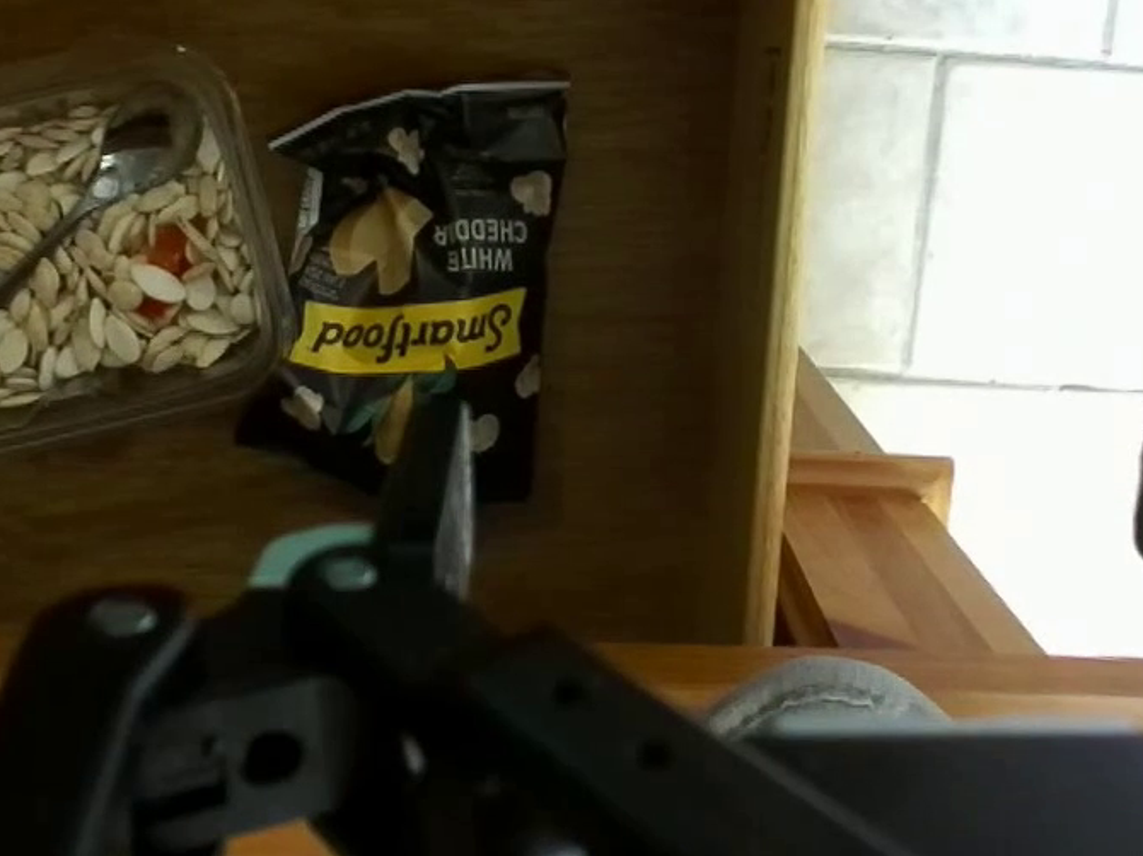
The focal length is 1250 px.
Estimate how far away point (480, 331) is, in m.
0.50
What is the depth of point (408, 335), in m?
0.50
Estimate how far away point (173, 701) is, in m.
0.10
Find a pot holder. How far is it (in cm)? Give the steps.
Pixel: (823, 684)
Endpoints: (714, 703), (914, 686)
Span in pixels = √((914 − 714)² + (703 − 686)²) = 201 px
Real span ≈ 4.9 cm
Depth = focal length × real span / span in pixels = 1250 × 4.9 / 201 = 30.5 cm
